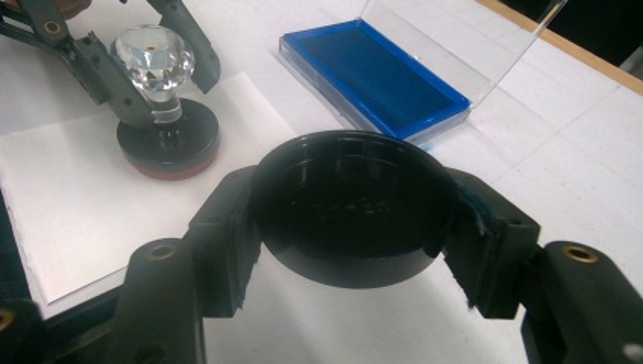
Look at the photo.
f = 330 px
Q: For the shallow black round cap at pixel 354,193, is its width over 3 inches?
A: Nope
Q: Depth of the shallow black round cap at pixel 354,193 from the viewer in inches?
A: 4.6
